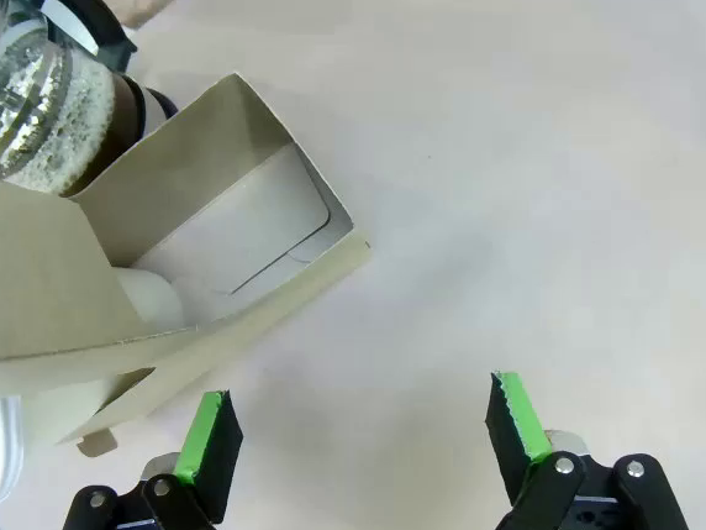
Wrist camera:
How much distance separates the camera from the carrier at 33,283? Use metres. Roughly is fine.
0.12 metres
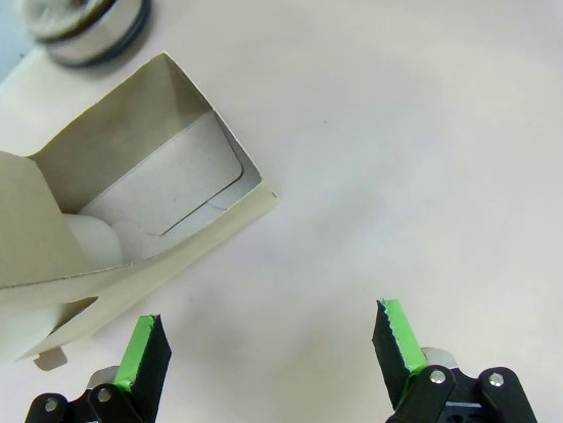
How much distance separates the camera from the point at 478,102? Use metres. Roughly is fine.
0.24 metres
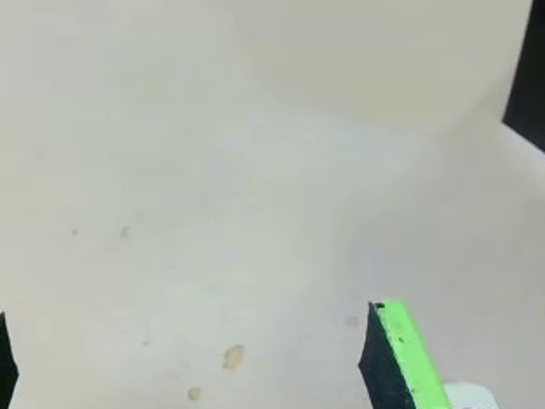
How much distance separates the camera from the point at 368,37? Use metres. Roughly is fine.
0.31 metres
